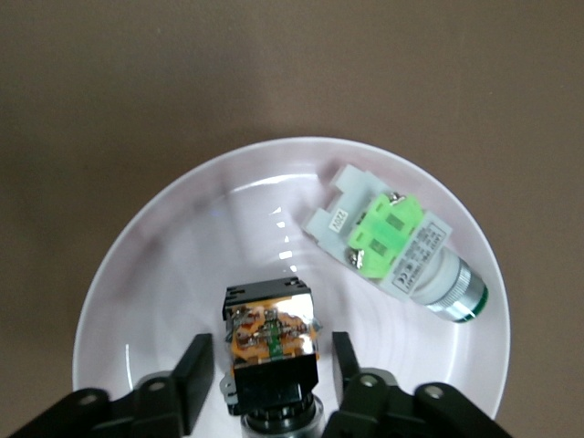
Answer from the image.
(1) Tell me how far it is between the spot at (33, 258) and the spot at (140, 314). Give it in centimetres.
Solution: 4.8
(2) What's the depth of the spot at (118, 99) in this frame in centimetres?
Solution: 14.1
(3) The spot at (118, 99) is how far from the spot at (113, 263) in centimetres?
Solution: 6.6
